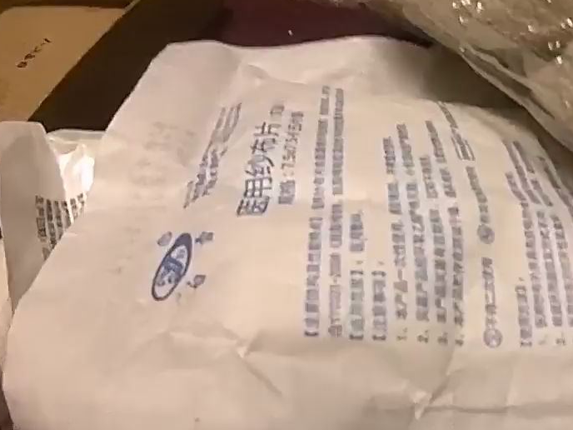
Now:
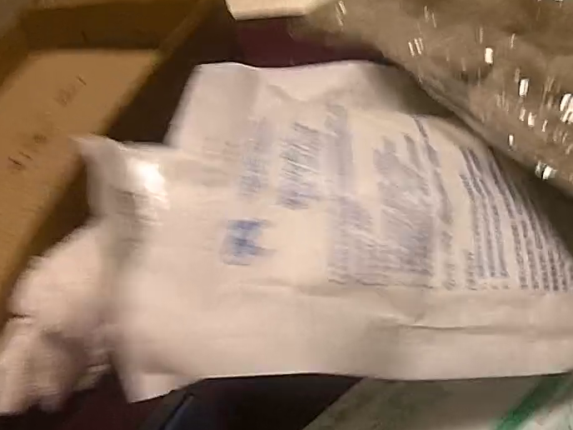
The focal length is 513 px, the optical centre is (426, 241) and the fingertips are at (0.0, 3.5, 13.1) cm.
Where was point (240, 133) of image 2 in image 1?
[201, 119]
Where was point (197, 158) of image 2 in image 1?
[139, 149]
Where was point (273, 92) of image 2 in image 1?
[253, 73]
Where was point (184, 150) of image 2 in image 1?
[124, 139]
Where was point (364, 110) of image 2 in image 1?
[372, 94]
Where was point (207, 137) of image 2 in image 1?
[158, 123]
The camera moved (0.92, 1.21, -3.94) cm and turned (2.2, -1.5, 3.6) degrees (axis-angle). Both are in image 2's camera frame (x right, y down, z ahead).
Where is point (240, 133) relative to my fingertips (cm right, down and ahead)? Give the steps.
In image 1: (201, 119)
Lens distortion: significant, but it mostly cancels in the depth
Corrected for the turn = (201, 119) rotated by (-2.2, 1.5, -3.6) degrees = (212, 154)
Parallax in x = 212 − 240 = -28 px
Pixels from centre = 212 − 426 = -214 px
Depth = (focal length × move right − pixels from centre × move ahead) ÷ parallax = (513 × 0.92 − (-214) × (-3.94)) ÷ (-28) = (471.96 − 843.16) ÷ (-28) = -371.2 ÷ (-28) = 13.3 cm
Right of the camera ≈ -5.1 cm
Down from the camera ≈ -3.0 cm
From the fingertips = (right, down, depth) − fingertips = (-5.1, -3.0, 13.3) − (0.0, 3.5, 13.1) = (-5.1, -6.5, 0.2) cm
Is that point where the fingertips would close? no
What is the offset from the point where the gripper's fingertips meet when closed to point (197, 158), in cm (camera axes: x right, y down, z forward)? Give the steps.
In image 1: (139, 149)
Lens distortion: too large to triangulate
Depth ≈ 12.1 cm
Right of the camera ≈ -5.9 cm
Down from the camera ≈ -2.1 cm
From the fingertips = (right, down, depth) − fingertips = (-5.9, -2.1, 12.1) − (0.0, 3.5, 13.1) = (-5.9, -5.6, -1.0) cm
Is that point where the fingertips would close? no
